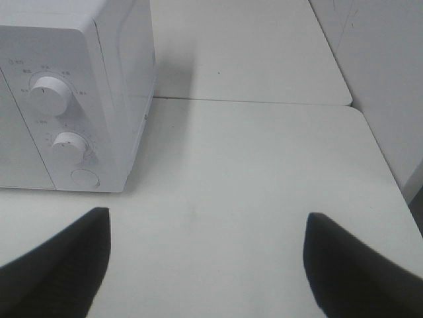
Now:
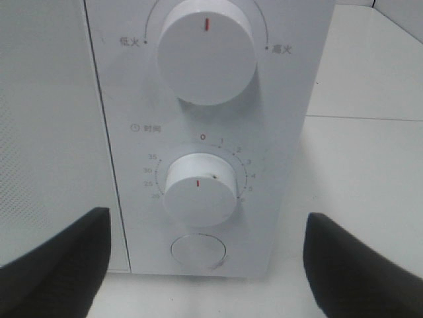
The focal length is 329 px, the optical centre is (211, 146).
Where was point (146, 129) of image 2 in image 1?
[41, 122]
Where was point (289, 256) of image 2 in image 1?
[147, 184]
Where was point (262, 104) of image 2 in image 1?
[85, 113]
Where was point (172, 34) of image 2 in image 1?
[32, 92]
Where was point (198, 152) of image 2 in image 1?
[66, 132]
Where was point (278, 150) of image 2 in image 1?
[100, 131]
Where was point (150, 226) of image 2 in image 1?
[57, 165]
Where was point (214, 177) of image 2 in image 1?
[69, 142]
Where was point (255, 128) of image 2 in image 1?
[86, 122]
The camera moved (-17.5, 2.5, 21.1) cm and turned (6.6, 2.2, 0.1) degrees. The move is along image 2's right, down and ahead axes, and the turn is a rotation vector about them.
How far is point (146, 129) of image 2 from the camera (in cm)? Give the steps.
Match in image 1: (41, 122)
Lens distortion: small
Corrected for the turn = (41, 122) rotated by (-6.6, -2.2, -0.1) degrees = (25, 160)
Disparity in x = 25 - 146 = -121 px
Pixels from centre = 25 - 211 = -186 px
Depth = (focal length · move right - pixels from centre · move ahead) / disparity = (329 · (-17.5) - (-186) · 21.1) / (-121) = (-5757.5 - (-3924.6)) / (-121) = -1832.9 / (-121) = 15.1 cm
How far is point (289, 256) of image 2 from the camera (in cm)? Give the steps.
Match in image 1: (147, 184)
Lens distortion: small
Corrected for the turn = (147, 184) rotated by (-6.6, -2.2, -0.1) degrees = (132, 224)
Disparity in x = 132 - 289 = -157 px
Pixels from centre = 132 - 211 = -79 px
Depth = (focal length · move right - pixels from centre · move ahead) / disparity = (329 · (-17.5) - (-79) · 21.1) / (-157) = (-5757.5 - (-1666.9)) / (-157) = -4090.6 / (-157) = 26.1 cm
